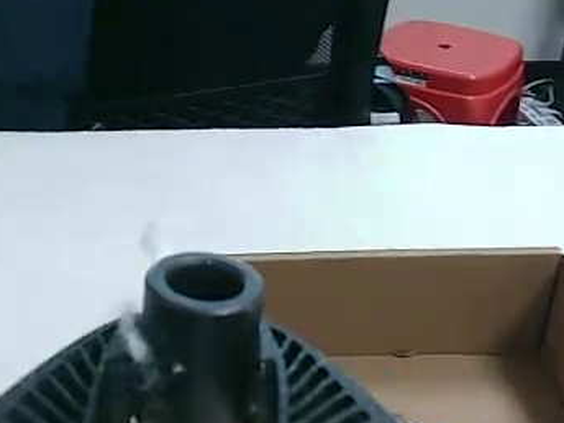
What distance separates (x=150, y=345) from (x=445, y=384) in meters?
0.27

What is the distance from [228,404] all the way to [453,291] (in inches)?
9.91

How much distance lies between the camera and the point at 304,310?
351mm

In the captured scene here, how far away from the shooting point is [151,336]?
11.9 centimetres

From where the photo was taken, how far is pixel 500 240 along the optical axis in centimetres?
45.6

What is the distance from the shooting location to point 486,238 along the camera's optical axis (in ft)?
1.50

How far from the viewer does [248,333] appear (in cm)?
11.9

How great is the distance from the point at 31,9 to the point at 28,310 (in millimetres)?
325

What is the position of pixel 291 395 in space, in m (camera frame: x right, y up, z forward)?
(0.001, -0.027, 0.109)

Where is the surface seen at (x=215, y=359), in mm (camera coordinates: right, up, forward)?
(-11, -24, 117)

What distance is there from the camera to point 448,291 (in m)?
0.36

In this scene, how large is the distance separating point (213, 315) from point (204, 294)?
1.7 centimetres

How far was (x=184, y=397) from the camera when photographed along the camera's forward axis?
119 mm

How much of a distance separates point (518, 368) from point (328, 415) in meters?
0.30

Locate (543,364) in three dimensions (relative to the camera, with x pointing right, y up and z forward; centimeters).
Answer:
(12.9, -7.6, 38.1)

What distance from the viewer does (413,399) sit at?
35.4 cm

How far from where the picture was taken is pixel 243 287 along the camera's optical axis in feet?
0.42

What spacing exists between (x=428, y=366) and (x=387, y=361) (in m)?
0.02
